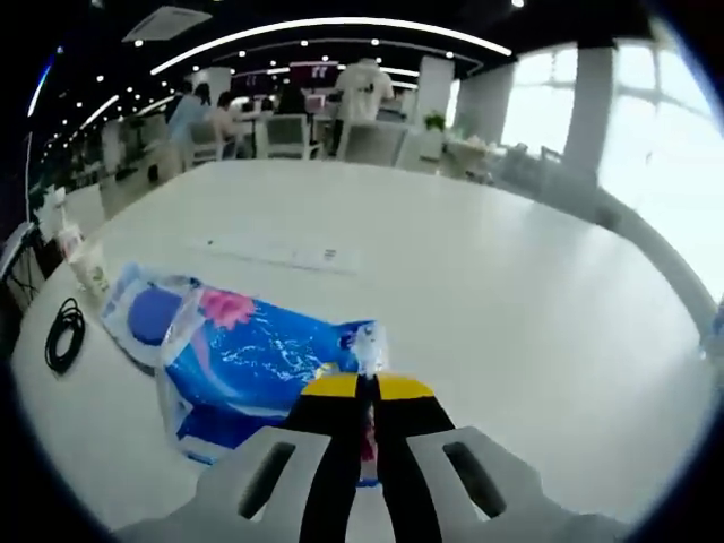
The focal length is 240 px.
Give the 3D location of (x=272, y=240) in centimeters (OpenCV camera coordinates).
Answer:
(-14.1, -4.0, 33.6)

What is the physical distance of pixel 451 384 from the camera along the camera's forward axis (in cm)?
18.1

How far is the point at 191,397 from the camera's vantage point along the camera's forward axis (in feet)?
0.274

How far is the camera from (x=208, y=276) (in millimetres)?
257

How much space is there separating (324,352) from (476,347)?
0.169 meters

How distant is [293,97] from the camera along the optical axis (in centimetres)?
176.7

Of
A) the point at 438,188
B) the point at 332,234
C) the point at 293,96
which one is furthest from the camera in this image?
the point at 293,96

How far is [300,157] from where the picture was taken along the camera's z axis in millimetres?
1986

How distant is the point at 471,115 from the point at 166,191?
18.947ft

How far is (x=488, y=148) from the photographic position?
2370 mm

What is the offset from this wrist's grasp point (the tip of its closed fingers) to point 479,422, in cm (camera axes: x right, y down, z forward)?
(8.0, 7.2, 2.2)

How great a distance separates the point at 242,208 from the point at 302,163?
16.00 inches

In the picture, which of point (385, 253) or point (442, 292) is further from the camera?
point (385, 253)

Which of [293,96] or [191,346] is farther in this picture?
[293,96]

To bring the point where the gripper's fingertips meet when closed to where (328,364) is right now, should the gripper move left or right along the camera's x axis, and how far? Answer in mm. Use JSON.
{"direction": "left", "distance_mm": 31}

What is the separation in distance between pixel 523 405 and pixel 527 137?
3.761 m

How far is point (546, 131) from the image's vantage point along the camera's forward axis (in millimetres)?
2062

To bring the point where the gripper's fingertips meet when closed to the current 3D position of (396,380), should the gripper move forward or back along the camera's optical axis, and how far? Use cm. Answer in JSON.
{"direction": "back", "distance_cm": 3.4}

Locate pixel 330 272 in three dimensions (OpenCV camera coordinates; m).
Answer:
(-0.044, 0.006, 0.290)

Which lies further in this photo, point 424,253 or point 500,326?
point 424,253

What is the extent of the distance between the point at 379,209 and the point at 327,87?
9.107ft

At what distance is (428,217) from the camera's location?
17.85 inches

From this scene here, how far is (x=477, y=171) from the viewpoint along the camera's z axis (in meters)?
2.167

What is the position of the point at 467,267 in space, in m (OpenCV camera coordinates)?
(0.147, 0.001, 0.328)

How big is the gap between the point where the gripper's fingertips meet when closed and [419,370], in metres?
0.081

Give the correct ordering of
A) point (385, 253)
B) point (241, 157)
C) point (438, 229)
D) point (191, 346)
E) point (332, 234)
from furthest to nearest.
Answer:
point (241, 157) > point (438, 229) > point (332, 234) > point (385, 253) > point (191, 346)

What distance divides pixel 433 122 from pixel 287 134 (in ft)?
6.482
